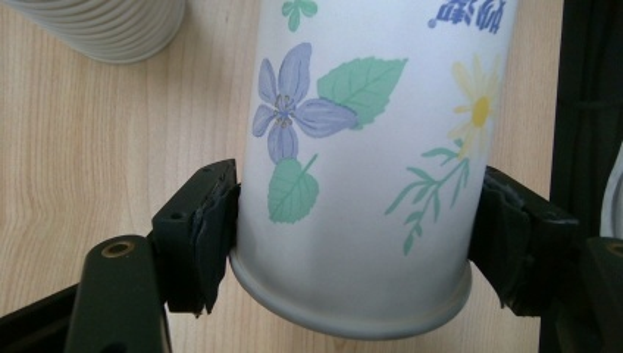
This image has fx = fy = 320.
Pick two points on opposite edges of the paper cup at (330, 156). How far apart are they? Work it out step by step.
True size ≈ 4.5 cm
Edge pixels: (247, 146), (482, 175)
Size in the image = √((482 - 247)² + (175 - 146)²) = 237 px
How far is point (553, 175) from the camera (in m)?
0.205
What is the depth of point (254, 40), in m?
0.186
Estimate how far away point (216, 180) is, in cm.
7.8
